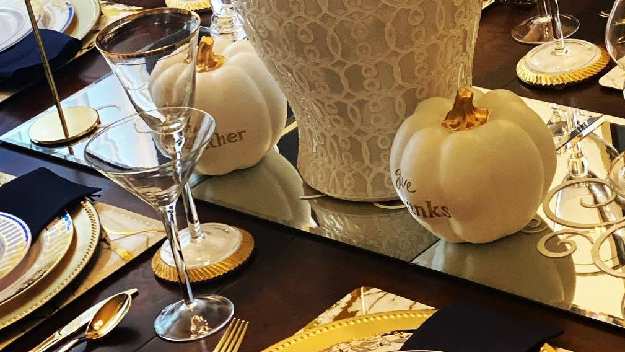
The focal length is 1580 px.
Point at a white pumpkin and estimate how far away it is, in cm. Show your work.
Pixel: (472, 164)
Edge pixels: (391, 175), (555, 154)
Span in the image = √((555 - 391)² + (175 - 154)²) = 165 px
Physical span ≈ 14.9 cm
Depth = focal length × physical span / span in the image = 1580 × 14.9 / 165 = 142.7 cm
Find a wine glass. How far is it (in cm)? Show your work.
Pixel: (159, 88)
Edge pixels: (141, 12), (210, 263)
Span in the image = √((210 - 141)² + (263 - 12)²) = 260 px
Physical span ≈ 25.1 cm
Depth = focal length × physical span / span in the image = 1580 × 25.1 / 260 = 152.5 cm
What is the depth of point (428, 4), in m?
1.449
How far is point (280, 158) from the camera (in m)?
1.715
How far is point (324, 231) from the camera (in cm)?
155.1
